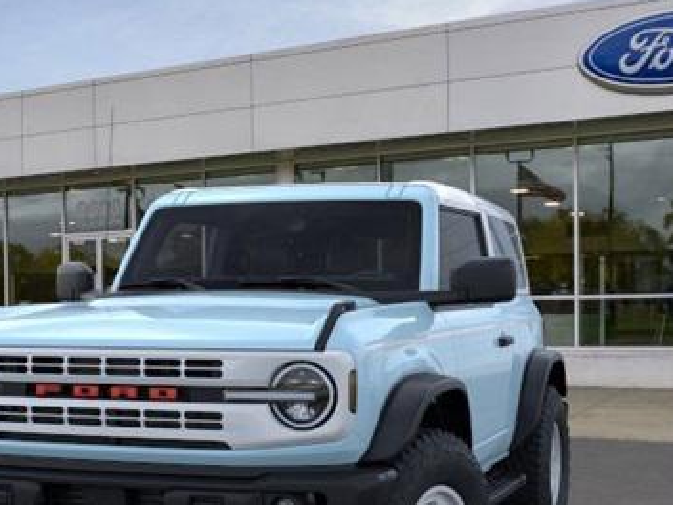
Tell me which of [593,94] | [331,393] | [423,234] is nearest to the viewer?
[331,393]

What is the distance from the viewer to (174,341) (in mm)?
3590

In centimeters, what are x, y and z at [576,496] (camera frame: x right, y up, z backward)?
(170, -173, -753)

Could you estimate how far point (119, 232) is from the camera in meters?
19.5

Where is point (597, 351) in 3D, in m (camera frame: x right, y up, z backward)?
(3.77, -1.43, -15.50)

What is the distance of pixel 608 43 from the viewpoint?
14.7m

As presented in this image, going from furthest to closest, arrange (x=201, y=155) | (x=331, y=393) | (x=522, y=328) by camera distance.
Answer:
(x=201, y=155) > (x=522, y=328) > (x=331, y=393)

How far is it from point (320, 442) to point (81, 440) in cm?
86

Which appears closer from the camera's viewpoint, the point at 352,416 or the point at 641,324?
the point at 352,416

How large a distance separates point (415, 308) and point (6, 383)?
5.33 feet

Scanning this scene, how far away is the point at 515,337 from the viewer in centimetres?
559

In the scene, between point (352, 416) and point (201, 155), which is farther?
point (201, 155)

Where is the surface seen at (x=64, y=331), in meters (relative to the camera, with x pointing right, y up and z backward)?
(-1.00, -0.29, -3.79)

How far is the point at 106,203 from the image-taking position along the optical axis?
65.2ft

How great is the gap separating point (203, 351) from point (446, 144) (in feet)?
44.4

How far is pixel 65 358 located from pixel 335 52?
43.6 feet

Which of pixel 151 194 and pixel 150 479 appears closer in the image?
pixel 150 479

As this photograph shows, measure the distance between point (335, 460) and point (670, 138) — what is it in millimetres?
13095

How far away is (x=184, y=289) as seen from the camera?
4840mm

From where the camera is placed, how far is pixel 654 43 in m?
14.4

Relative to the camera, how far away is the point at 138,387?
3.59 m

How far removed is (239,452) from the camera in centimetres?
348

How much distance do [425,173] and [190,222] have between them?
12082mm
